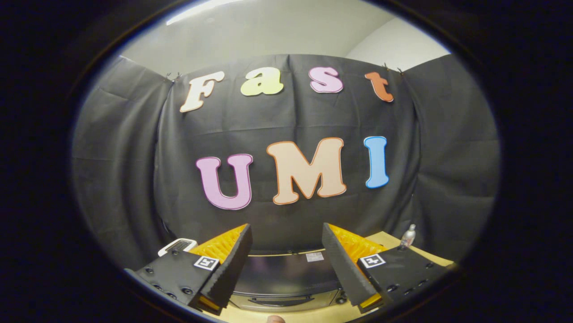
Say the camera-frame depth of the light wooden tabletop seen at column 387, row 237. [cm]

~61.0 cm

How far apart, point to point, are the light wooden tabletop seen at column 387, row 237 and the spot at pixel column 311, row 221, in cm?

~49.2 cm

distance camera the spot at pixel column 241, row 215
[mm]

~627 mm

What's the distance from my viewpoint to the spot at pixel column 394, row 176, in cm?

~68.6 cm

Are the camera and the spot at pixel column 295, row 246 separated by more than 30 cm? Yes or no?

Yes

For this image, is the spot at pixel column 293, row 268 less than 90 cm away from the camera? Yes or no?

Yes

